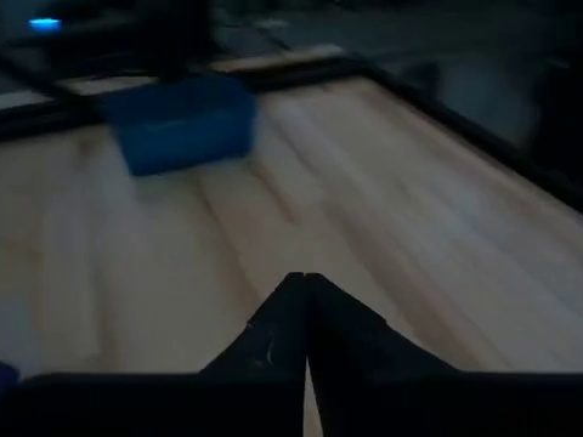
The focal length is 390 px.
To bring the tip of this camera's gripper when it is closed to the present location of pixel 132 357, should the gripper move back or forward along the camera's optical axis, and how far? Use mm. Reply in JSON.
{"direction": "forward", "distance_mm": 201}

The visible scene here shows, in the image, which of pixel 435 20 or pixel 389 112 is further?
pixel 435 20

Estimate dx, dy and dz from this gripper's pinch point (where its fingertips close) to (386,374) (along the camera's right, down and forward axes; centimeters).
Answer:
(1.0, 0.3, -5.2)

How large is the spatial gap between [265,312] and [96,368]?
28.6cm

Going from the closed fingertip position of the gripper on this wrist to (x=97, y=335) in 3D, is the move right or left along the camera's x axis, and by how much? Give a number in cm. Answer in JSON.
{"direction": "left", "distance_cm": 16.9}

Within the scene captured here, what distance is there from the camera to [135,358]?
12.20 inches

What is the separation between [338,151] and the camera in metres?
0.559

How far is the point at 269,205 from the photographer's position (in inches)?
18.22

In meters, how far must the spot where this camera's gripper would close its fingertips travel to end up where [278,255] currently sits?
0.294

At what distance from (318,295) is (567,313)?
0.368m

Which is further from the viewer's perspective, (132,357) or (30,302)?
(30,302)

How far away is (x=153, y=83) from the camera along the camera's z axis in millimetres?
620

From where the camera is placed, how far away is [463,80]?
2771 mm

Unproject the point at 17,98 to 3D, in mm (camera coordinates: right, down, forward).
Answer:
(-462, -202, 635)

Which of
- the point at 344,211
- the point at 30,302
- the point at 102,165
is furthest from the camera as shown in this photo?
the point at 102,165

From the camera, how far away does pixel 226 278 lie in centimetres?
37.7

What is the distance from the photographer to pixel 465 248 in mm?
420

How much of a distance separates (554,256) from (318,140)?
0.319 m

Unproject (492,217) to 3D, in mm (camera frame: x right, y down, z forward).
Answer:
(226, -1, 459)

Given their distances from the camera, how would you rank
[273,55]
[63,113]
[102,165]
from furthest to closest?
[273,55]
[63,113]
[102,165]

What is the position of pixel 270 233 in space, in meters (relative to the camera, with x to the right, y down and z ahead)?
(-0.024, 0.016, 0.427)

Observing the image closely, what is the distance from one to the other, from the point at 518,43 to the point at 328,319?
4111 mm

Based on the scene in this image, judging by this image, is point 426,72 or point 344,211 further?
point 426,72

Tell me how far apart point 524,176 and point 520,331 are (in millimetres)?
255

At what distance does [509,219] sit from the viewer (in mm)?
458

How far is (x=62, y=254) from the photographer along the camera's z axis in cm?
39.2
